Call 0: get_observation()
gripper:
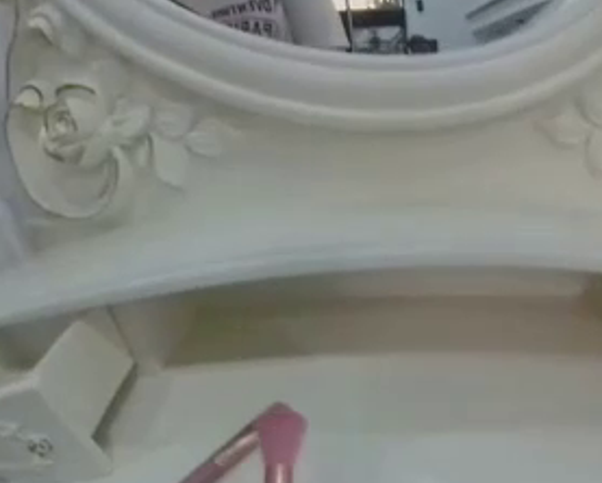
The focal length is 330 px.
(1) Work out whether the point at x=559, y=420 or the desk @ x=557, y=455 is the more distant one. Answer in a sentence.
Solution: The point at x=559, y=420 is further.
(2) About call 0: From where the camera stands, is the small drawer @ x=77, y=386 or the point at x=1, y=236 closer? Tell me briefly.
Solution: The small drawer @ x=77, y=386, by the look of it.
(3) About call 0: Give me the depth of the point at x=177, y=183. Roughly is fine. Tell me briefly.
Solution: Somewhere near 27 cm.
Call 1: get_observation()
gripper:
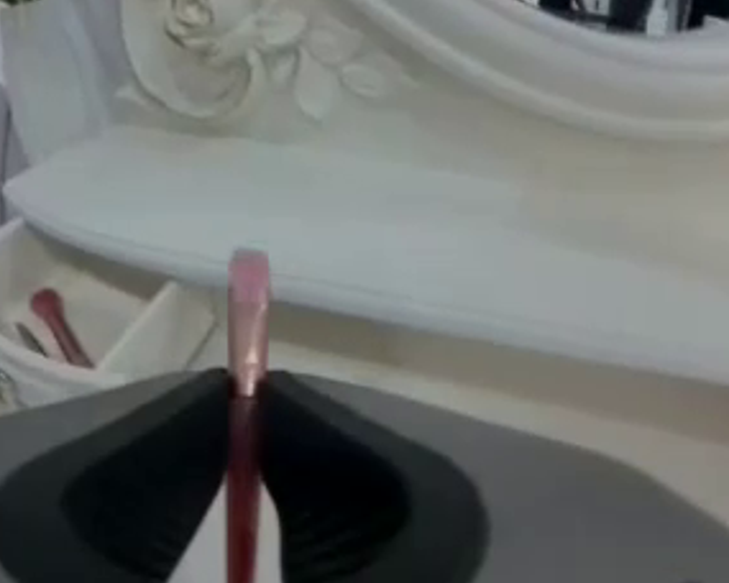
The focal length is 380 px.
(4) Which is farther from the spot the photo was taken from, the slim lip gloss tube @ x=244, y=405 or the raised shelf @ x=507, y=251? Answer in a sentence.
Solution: The raised shelf is further.
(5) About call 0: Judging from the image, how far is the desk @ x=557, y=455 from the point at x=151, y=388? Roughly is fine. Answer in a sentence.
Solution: It comes to 27 cm.
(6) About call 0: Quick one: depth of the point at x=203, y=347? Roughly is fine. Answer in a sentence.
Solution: The point at x=203, y=347 sits about 25 cm away.
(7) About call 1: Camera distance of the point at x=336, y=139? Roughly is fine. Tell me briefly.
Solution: 24 cm or so.
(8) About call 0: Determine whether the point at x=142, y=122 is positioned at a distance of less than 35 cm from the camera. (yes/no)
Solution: yes
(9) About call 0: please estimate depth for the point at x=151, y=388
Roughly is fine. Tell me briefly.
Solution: Roughly 21 cm from the viewpoint.
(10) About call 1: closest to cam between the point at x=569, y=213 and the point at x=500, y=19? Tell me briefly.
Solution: The point at x=500, y=19.
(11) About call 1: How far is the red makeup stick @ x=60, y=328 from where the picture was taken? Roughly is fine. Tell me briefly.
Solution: About 20 cm from the camera.
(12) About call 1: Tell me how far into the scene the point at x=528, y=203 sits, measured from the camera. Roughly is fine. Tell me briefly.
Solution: Roughly 24 cm.
